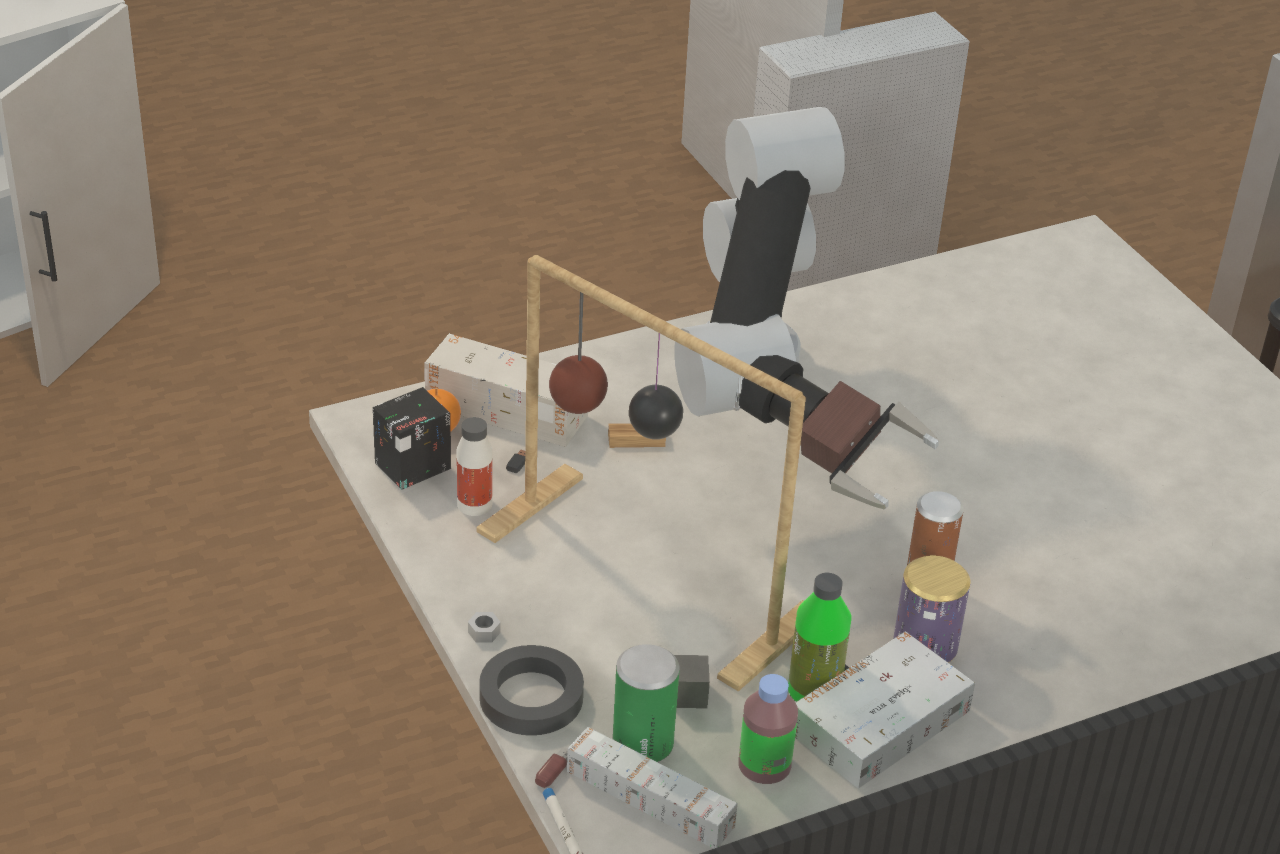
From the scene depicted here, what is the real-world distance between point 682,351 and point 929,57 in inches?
71.61

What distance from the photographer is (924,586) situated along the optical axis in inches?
94.39

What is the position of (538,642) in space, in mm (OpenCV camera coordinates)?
(-115, 243, 2460)

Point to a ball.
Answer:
(655, 412)

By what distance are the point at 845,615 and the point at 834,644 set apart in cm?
3.4

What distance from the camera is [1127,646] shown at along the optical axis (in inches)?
98.25

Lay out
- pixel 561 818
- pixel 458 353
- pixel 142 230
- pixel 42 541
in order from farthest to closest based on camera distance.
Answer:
pixel 142 230 > pixel 42 541 > pixel 458 353 > pixel 561 818

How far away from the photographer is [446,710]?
351.4 centimetres

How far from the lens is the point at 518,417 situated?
2733mm

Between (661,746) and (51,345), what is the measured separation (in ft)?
7.100

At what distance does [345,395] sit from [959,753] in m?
2.043

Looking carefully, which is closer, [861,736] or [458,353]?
[861,736]

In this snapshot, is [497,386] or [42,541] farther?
[42,541]

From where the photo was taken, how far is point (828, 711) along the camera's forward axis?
2.332 meters

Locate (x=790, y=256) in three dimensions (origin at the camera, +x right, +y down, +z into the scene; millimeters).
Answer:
(178, -201, 2569)

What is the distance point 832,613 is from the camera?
2.324 metres

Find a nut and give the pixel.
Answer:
(484,632)

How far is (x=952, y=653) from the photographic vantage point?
2451 mm

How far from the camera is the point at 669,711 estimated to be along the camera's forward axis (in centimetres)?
228.2
